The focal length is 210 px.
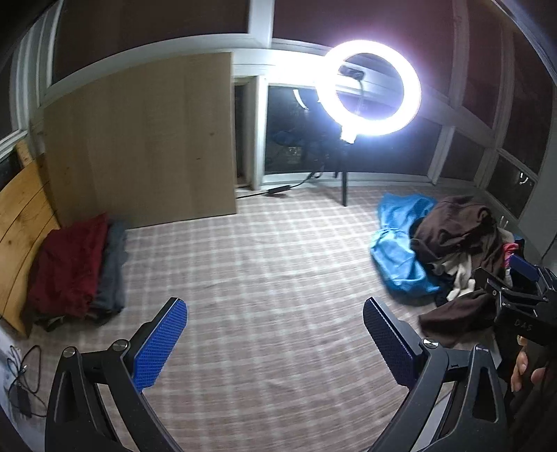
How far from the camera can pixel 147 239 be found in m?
0.452

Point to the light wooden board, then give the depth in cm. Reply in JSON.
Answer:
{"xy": [142, 139], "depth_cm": 38.0}

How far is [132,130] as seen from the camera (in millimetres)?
358

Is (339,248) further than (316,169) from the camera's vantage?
No

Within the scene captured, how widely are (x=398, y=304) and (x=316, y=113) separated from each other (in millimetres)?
560

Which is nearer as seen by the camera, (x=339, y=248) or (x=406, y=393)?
(x=406, y=393)

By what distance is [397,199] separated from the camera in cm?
65.6

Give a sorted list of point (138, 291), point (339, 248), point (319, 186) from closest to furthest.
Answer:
point (138, 291)
point (339, 248)
point (319, 186)

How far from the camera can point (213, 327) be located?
31.6 cm

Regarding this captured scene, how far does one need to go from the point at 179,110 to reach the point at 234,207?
279 mm

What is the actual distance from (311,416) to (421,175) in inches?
40.95

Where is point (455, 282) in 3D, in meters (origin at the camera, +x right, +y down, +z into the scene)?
(0.406, 0.110, 0.349)

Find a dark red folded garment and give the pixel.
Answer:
(68, 267)

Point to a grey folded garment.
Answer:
[113, 264]

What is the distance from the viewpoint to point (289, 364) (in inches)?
10.78

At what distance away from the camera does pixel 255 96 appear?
1.512 ft

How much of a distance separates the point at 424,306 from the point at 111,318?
24.57 inches

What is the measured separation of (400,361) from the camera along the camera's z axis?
63 millimetres

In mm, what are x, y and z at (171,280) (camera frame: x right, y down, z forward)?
(-204, 90, 376)

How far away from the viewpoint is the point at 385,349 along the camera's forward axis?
0.077 metres
